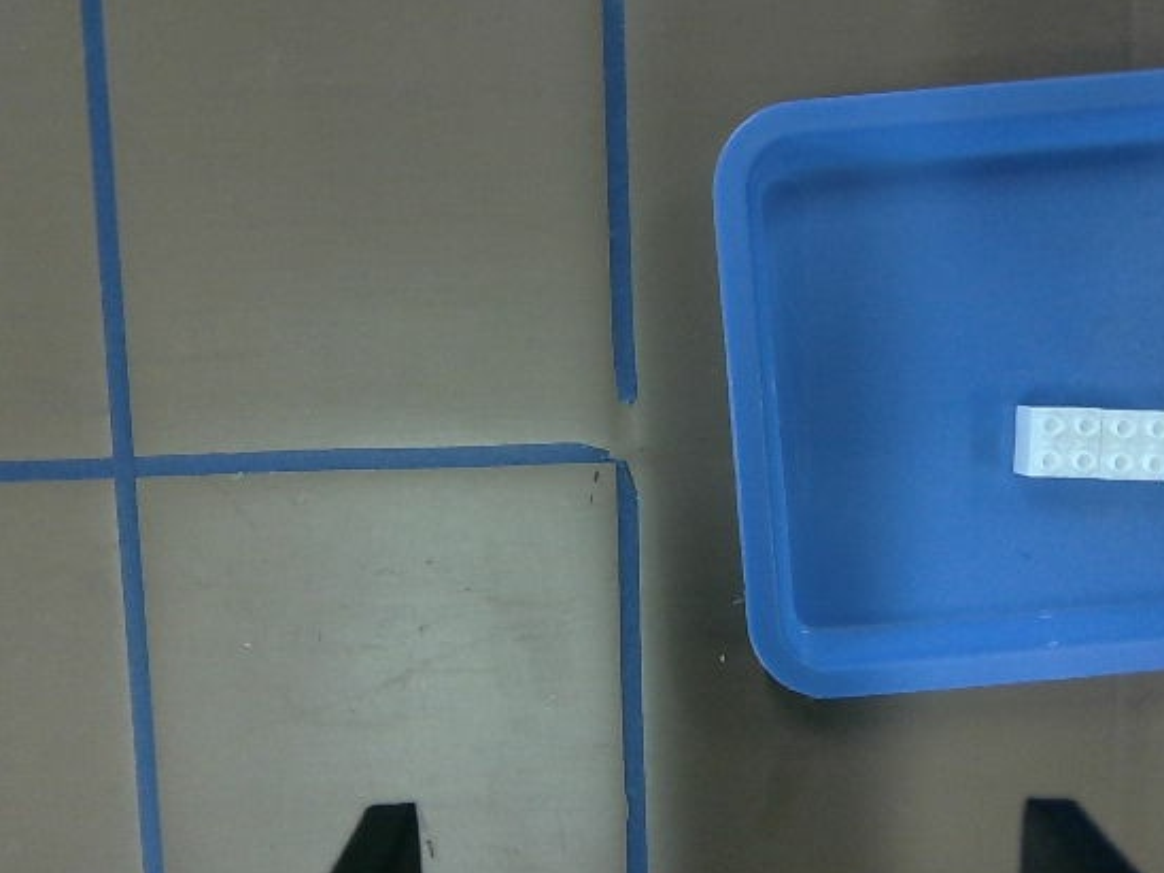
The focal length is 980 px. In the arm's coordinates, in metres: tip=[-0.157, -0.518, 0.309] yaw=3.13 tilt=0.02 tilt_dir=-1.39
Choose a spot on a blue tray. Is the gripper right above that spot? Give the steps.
Blue tray: at (948, 258)
Spot straight below the gripper: (678, 521)
Error right in the image ≈ 0.128 m
Error up in the image ≈ 0.124 m
Image right, in the arm's axes = (cos(yaw), sin(yaw)) = (cos(3.13), sin(3.13)) = (-1.000, 0.012)
Image up, in the arm's axes = (-sin(yaw), cos(yaw)) = (-0.012, -1.000)
Move = error right · image right + error up · image up = 0.128 · (-1.000, 0.012) + 0.124 · (-0.012, -1.000) = (-0.129, -0.122) m
New position = tip + move = (-0.157, -0.518) + (-0.129, -0.122) = (-0.286, -0.640) m
Length of the move = √((-0.129)² + (-0.122)²) = 0.178 m
Lined up (within 0.02 m)? 0.178 ≥ 0.02, so no
